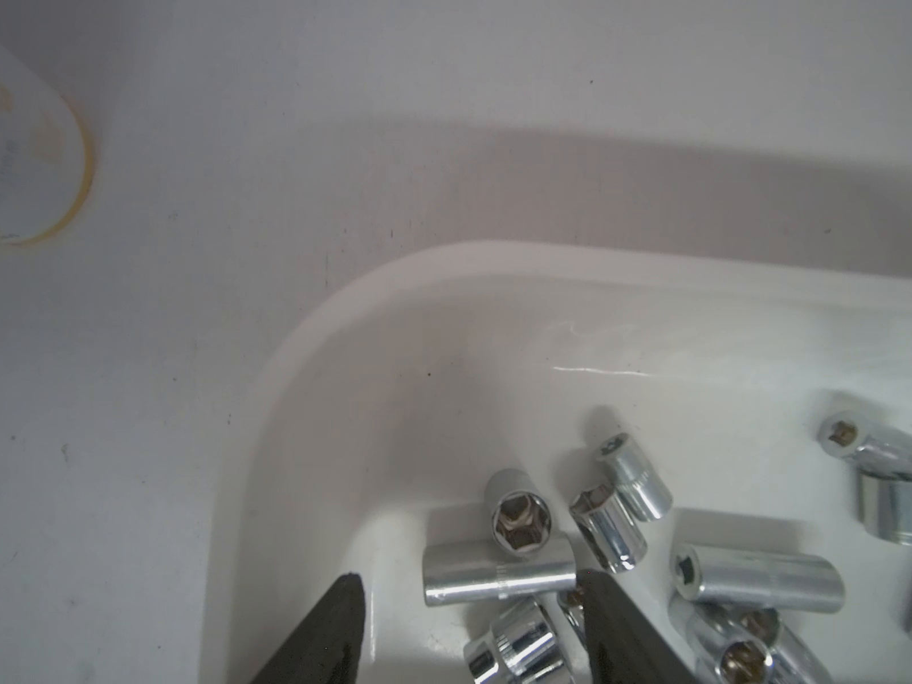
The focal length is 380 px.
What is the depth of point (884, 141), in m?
0.14
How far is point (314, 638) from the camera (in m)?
0.07
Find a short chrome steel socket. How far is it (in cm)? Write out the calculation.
Location: (857, 440)
Edges: (867, 472), (886, 425)
Span in pixels = sqrt((886 - 867)**2 + (472 - 425)**2) = 51 px
True span ~ 1.7 cm
Depth = focal length * true span / span in pixels = 380 * 1.7 / 51 = 12.7 cm
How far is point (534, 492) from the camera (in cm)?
12.7
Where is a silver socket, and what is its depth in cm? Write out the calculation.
Location: (716, 575)
Edges: (671, 571), (844, 587)
Span in pixels = sqrt((844 - 671)**2 + (587 - 571)**2) = 174 px
True span ~ 5.7 cm
Depth = focal length * true span / span in pixels = 380 * 5.7 / 174 = 12.4 cm
